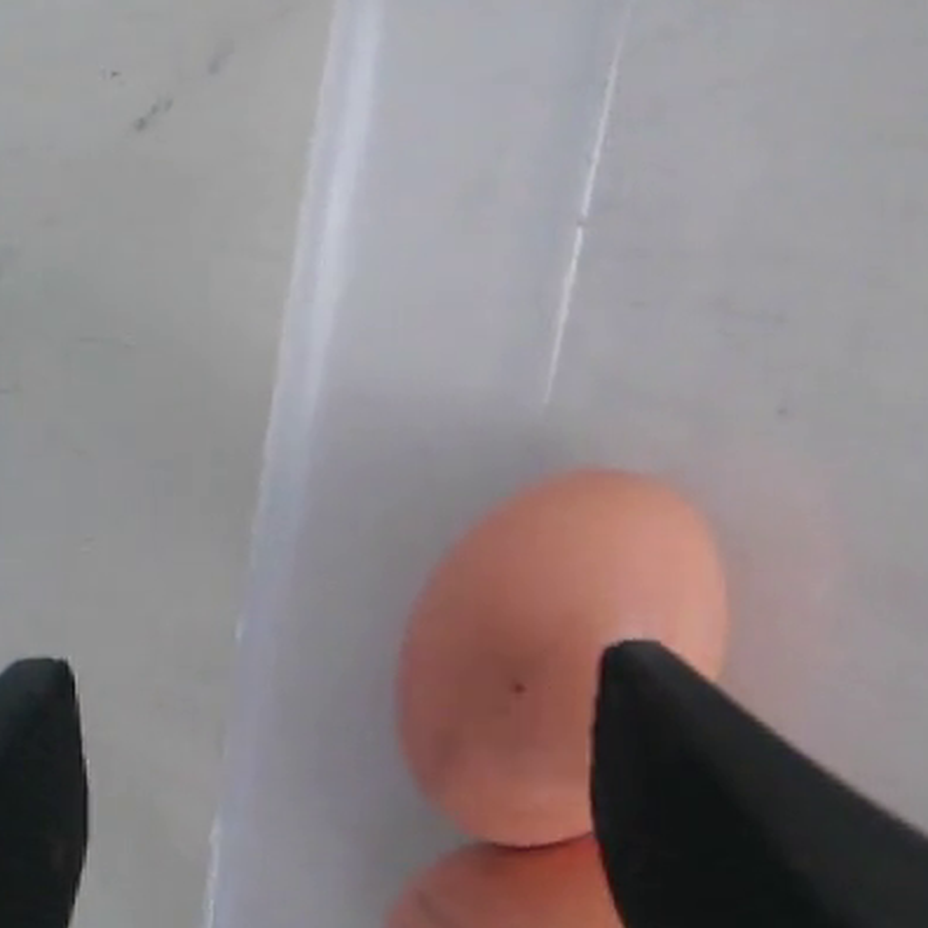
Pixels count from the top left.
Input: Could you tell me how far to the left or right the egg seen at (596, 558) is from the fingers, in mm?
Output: To be in line with the egg seen at (596, 558), the fingertips should slide 36mm to the right.
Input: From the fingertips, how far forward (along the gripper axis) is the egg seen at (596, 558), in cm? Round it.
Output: The forward distance from the fingertips along the gripper's axis to the egg seen at (596, 558) is 4cm.
